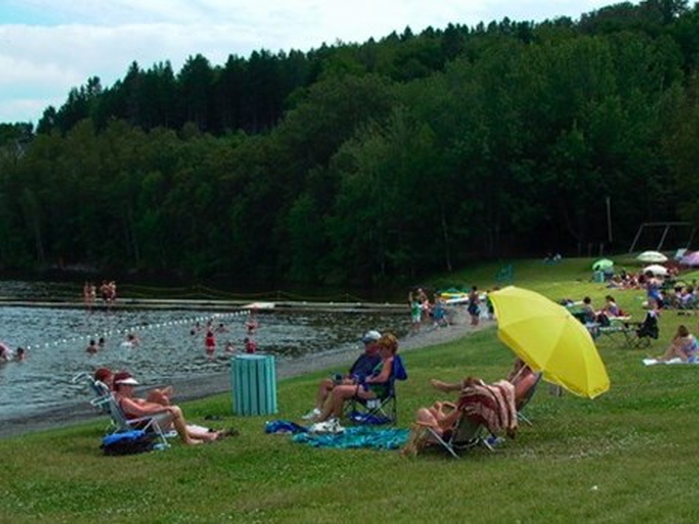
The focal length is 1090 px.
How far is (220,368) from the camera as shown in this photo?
3624 cm

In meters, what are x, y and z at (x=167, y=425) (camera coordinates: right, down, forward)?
(-2.48, 2.23, 14.90)

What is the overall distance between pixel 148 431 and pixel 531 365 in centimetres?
519

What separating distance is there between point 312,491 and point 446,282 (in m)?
65.4

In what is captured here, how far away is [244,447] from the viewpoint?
1387 cm

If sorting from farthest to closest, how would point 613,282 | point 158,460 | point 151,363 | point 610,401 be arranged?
point 613,282 → point 151,363 → point 610,401 → point 158,460

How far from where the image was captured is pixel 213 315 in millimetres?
56459

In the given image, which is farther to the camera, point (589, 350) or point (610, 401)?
point (610, 401)

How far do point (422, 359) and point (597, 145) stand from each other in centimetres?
5304

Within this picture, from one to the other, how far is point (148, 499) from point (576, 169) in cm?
6935

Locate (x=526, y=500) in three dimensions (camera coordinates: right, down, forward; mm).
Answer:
(1631, 2201, 10065)

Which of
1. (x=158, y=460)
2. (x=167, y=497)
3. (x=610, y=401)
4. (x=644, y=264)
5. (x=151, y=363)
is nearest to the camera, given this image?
(x=167, y=497)

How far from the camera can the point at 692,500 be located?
9.27 m

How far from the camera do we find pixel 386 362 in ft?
52.2

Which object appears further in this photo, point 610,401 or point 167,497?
point 610,401

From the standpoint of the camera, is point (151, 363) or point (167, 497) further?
point (151, 363)

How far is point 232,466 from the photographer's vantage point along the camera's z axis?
42.6ft

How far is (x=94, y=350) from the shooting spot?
41.1 meters

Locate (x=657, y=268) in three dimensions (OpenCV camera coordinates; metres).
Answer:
(14.53, 0.32, 51.52)

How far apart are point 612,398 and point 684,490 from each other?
23.1 ft

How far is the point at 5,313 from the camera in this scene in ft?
200

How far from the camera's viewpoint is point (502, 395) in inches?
514

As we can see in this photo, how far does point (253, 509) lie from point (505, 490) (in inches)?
97.1
